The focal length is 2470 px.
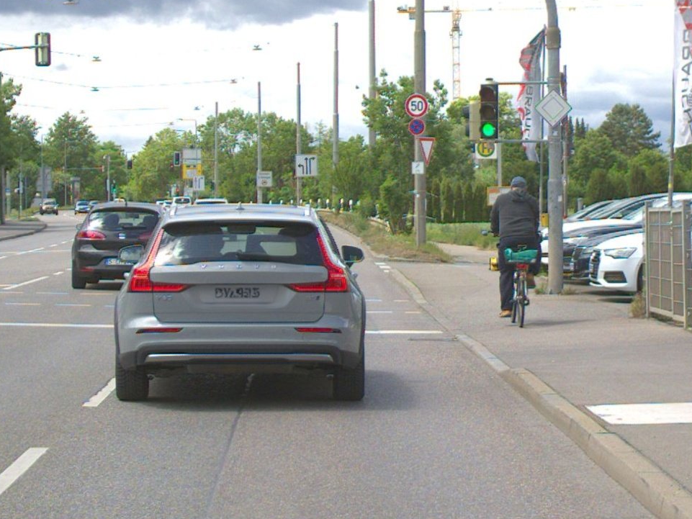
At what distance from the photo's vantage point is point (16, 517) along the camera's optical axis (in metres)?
12.2

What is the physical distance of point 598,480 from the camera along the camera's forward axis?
1402cm

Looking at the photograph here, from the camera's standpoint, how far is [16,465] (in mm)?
14732

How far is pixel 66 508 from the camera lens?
12512 millimetres

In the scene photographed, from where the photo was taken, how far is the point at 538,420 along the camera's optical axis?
18.0 m

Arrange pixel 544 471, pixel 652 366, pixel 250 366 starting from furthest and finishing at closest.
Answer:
pixel 652 366
pixel 250 366
pixel 544 471

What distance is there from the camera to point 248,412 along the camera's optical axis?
18556 millimetres

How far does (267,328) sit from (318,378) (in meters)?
0.51

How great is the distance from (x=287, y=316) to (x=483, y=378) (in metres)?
5.63

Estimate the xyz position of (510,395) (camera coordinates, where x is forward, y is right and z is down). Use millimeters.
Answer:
(20060, 1335, 1099)

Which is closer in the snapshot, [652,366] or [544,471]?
[544,471]

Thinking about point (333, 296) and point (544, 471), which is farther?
point (333, 296)

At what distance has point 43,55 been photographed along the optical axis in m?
71.2

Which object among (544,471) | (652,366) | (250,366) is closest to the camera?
(544,471)

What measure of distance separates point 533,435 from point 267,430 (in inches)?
73.2

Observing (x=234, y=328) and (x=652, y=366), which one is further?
(x=652, y=366)

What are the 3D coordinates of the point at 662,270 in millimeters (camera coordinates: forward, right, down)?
(33425, 4278, 147)

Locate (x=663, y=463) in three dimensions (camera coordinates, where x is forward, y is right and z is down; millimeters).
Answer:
(13632, 1752, 1121)

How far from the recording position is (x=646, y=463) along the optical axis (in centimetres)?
1378

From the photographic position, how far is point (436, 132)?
202ft

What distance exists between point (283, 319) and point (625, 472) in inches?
151

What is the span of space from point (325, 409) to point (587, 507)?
20.9ft

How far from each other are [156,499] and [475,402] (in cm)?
687
